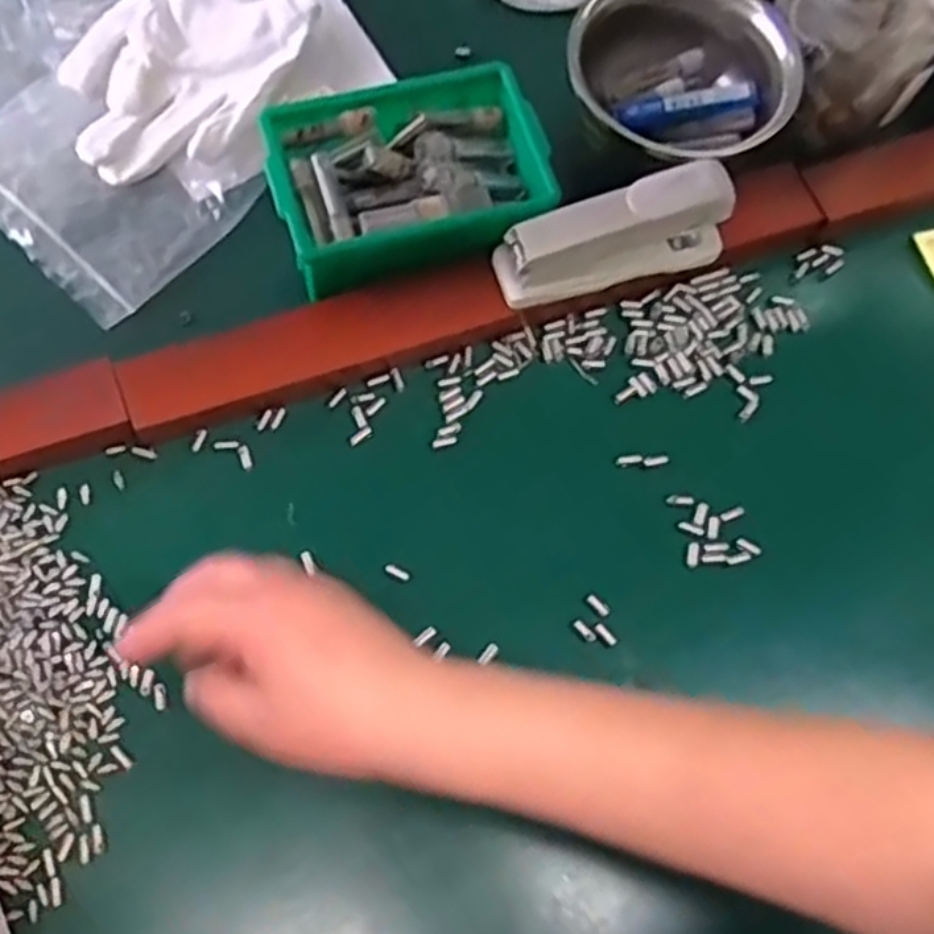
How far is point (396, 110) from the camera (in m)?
0.487
